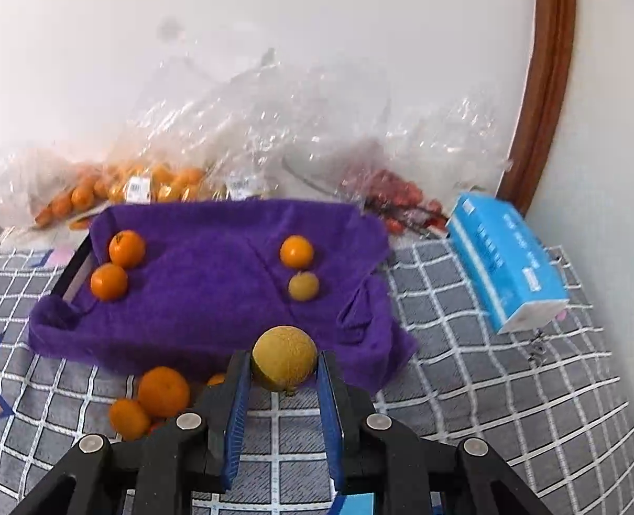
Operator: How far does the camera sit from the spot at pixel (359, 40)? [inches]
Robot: 15.5
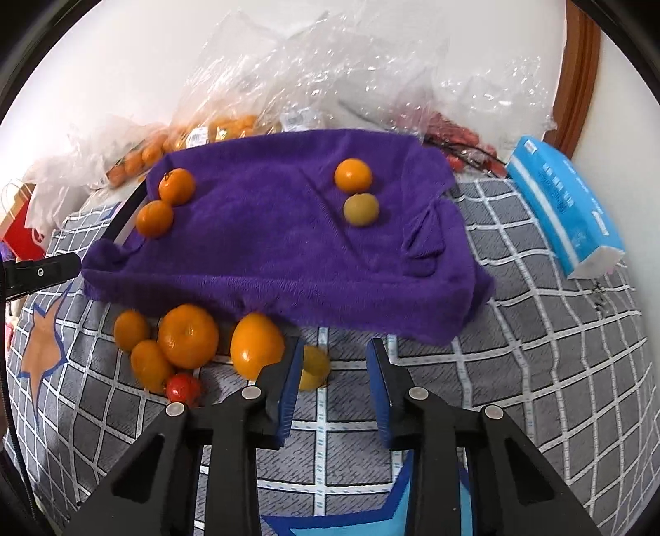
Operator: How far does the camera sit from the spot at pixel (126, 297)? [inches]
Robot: 6.2
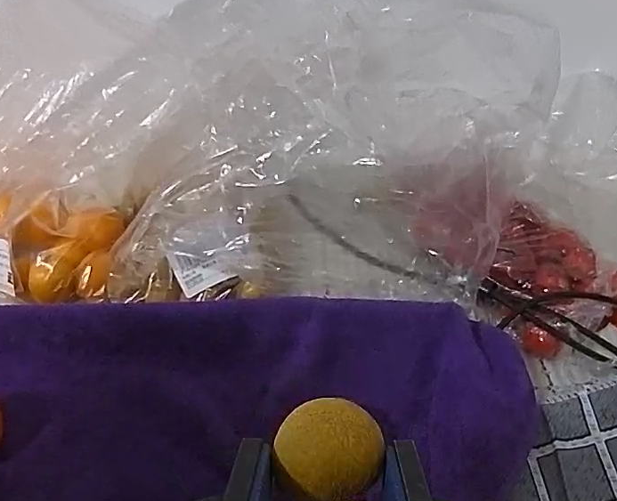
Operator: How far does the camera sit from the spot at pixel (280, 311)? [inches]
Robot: 10.9
